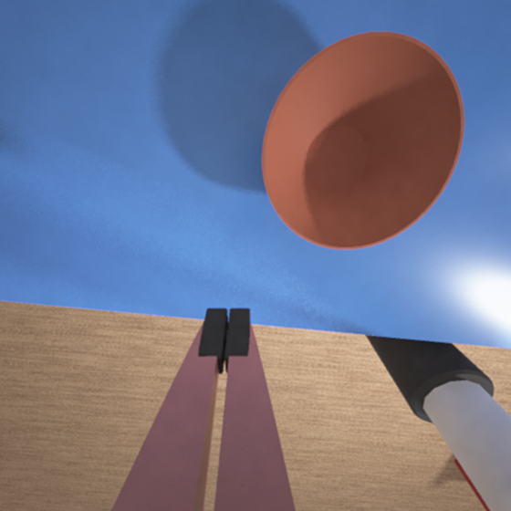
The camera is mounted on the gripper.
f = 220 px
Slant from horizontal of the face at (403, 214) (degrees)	61
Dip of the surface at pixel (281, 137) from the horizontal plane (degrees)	54
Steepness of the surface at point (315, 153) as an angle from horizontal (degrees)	0
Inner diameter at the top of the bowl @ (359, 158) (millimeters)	116
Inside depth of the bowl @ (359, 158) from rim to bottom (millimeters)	45
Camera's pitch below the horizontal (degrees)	68
